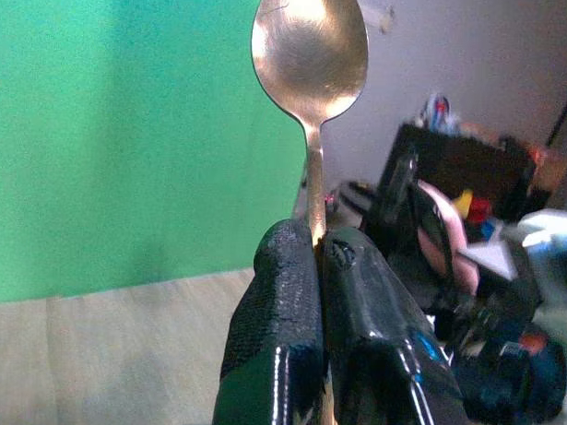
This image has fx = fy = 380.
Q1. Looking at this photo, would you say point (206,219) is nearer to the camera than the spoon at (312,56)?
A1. No.

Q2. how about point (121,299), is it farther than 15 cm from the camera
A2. Yes.

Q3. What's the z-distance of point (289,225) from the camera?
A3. About 9.3 cm from the camera.

